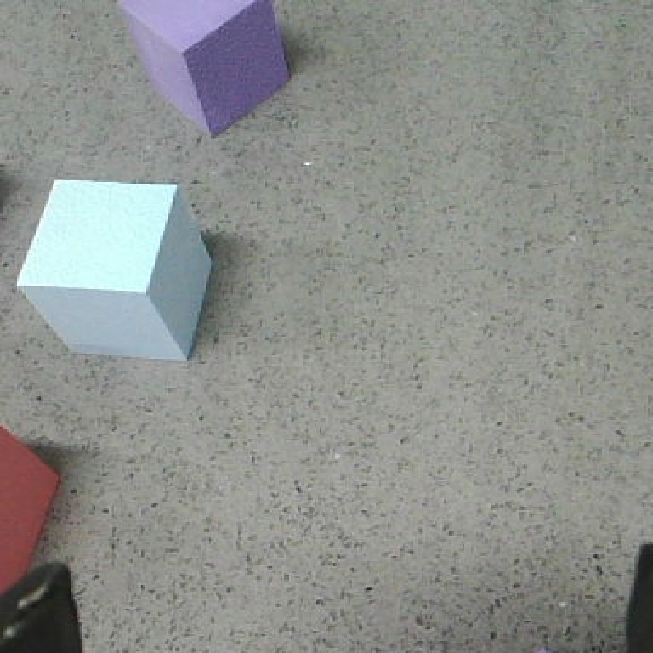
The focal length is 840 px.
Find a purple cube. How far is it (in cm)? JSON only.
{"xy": [211, 51], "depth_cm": 43.8}
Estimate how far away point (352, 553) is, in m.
0.358
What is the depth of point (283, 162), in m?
0.464
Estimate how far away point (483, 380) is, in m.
0.390
